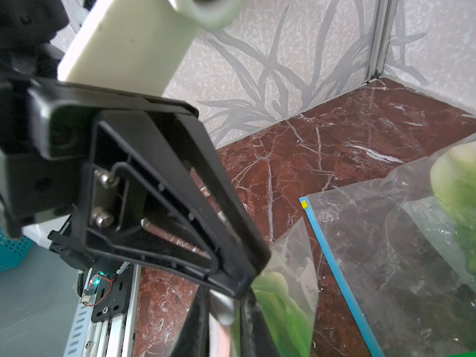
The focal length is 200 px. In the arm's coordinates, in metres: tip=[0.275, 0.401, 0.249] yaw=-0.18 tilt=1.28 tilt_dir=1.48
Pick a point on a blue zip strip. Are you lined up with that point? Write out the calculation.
Blue zip strip: pixel (332, 262)
Spot straight below the gripper: (224, 294)
Error right in the picture ≈ 0.097 m
Error up in the picture ≈ 0.104 m
Picture right, in the arm's axes = (cos(yaw), sin(yaw)) = (cos(-0.18), sin(-0.18)) = (0.984, -0.179)
Picture up, in the arm's axes = (-sin(yaw), cos(yaw)) = (0.179, 0.984)
Move = error right × picture right + error up × picture up = 0.097 × (0.984, -0.179) + 0.104 × (0.179, 0.984) = (0.114, 0.085) m
New position = tip + move = (0.275, 0.401) + (0.114, 0.085) = (0.389, 0.486) m
Distance to move = √(0.114² + 0.085²) = 0.142 m
Lined up (within 0.02 m)? 0.142 ≥ 0.02, so no
